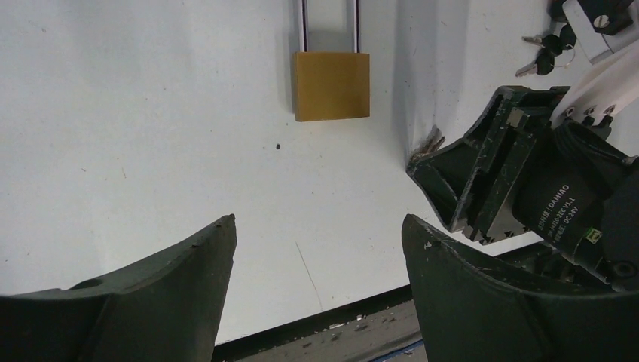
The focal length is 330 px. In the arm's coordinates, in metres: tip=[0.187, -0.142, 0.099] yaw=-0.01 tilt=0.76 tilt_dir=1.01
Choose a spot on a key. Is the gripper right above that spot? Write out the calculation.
Key: pixel (542, 65)
Spot straight below the gripper: (261, 180)
Gap right in the image ≈ 0.299 m
Gap up in the image ≈ 0.090 m
Image right, in the arm's axes = (cos(yaw), sin(yaw)) = (cos(-0.01), sin(-0.01)) = (1.000, -0.010)
Image up, in the arm's axes = (-sin(yaw), cos(yaw)) = (0.010, 1.000)
Move = gap right · image right + gap up · image up = 0.299 · (1.000, -0.010) + 0.090 · (0.010, 1.000) = (0.300, 0.087) m
New position = tip + move = (0.187, -0.142) + (0.300, 0.087) = (0.487, -0.055) m
Distance to move = √(0.300² + 0.087²) = 0.312 m
Lined up (within 0.02 m)? 0.312 ≥ 0.02, so no
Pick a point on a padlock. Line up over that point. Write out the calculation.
Padlock: pixel (331, 92)
Spot straight below the gripper: (261, 180)
Gap right in the image ≈ 0.047 m
Gap up in the image ≈ 0.060 m
Image right, in the arm's axes = (cos(yaw), sin(yaw)) = (cos(-0.01), sin(-0.01)) = (1.000, -0.010)
Image up, in the arm's axes = (-sin(yaw), cos(yaw)) = (0.010, 1.000)
Move = gap right · image right + gap up · image up = 0.047 · (1.000, -0.010) + 0.060 · (0.010, 1.000) = (0.048, 0.060) m
New position = tip + move = (0.187, -0.142) + (0.048, 0.060) = (0.235, -0.082) m
Distance to move = √(0.048² + 0.060²) = 0.077 m
Lined up already (within 0.02 m)? 0.077 ≥ 0.02, so no
